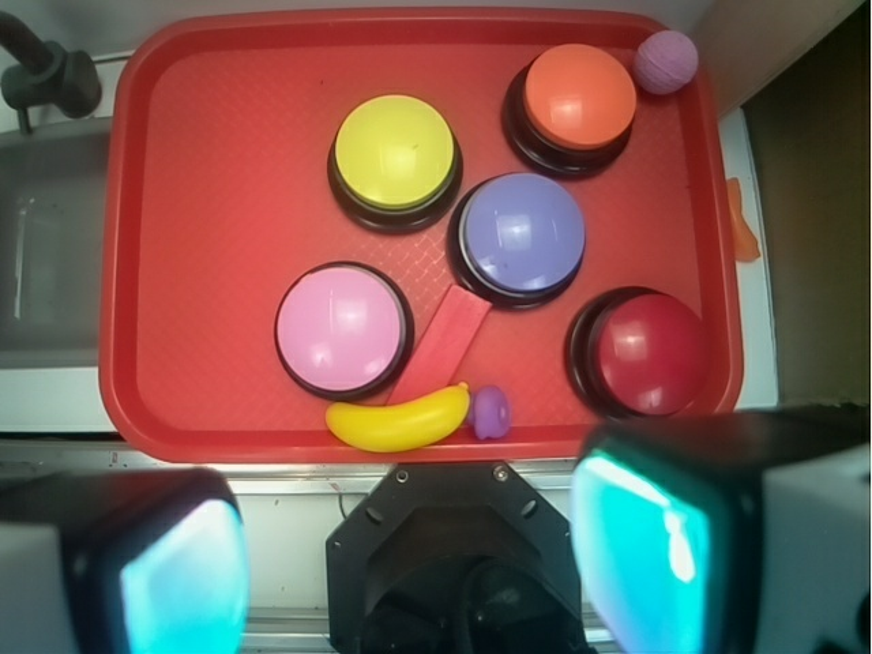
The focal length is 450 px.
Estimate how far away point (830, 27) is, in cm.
19.6
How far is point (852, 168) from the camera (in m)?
0.230
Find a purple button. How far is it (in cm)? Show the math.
Pixel: (521, 233)
Edge pixels: (521, 173), (521, 303)
Apparent span = 303 - 173 = 130 px
Real span: about 7.8 cm
Distance from the camera = focal length * real span / apparent span = 450 * 7.8 / 130 = 27.0 cm
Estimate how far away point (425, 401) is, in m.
0.258
